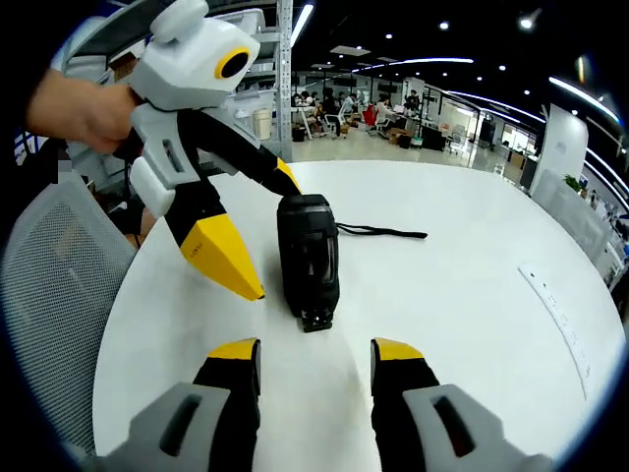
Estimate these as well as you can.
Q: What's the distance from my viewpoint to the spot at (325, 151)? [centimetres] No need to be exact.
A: I'd say 334 centimetres.
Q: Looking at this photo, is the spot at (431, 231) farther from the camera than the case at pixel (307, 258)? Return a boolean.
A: True
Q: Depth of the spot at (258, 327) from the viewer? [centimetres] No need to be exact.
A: Maybe 16 centimetres.
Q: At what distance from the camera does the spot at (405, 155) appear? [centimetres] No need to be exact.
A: Roughly 338 centimetres from the viewpoint.
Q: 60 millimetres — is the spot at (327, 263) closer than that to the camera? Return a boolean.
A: False
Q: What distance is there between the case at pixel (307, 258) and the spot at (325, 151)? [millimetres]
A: 3550 millimetres or so.
